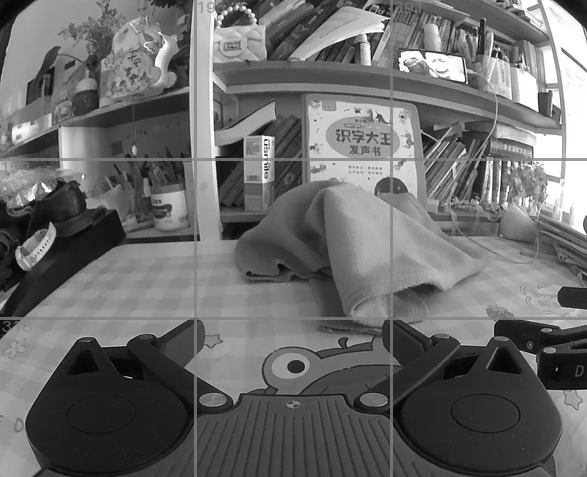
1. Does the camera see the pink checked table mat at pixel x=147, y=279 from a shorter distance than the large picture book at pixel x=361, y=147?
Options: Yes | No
Yes
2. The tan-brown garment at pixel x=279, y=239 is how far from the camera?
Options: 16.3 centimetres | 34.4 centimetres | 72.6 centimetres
34.4 centimetres
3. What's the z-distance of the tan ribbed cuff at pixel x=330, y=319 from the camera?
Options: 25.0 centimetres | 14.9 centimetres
25.0 centimetres
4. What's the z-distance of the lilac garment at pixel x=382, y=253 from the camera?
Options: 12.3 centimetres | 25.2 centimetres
25.2 centimetres
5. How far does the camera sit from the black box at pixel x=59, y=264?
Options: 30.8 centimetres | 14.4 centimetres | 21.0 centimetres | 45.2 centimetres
30.8 centimetres
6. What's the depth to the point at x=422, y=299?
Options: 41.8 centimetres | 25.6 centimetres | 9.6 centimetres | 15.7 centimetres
25.6 centimetres
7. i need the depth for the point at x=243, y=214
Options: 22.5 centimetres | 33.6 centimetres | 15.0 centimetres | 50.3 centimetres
50.3 centimetres
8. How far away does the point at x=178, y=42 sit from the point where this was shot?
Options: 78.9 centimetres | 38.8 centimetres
38.8 centimetres
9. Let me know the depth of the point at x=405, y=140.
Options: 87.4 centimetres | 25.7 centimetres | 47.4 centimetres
47.4 centimetres
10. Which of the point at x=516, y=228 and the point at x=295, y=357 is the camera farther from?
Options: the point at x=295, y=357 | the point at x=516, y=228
the point at x=516, y=228
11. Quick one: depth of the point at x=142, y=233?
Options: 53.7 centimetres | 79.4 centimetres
53.7 centimetres
